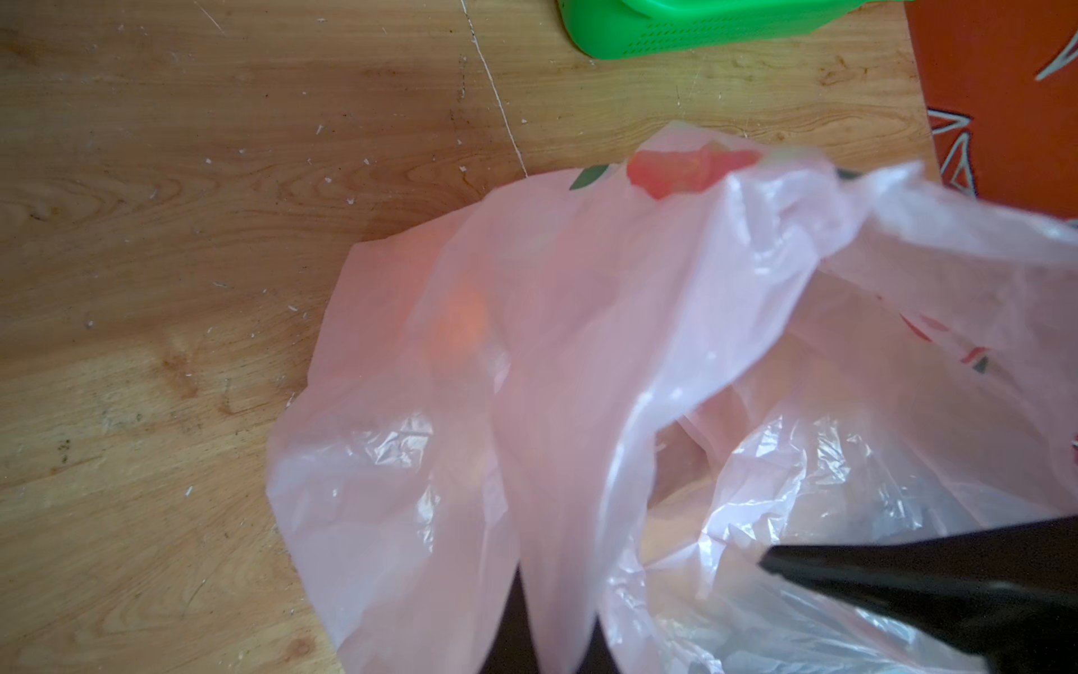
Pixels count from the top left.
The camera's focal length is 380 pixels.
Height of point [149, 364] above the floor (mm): 0
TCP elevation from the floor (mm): 182
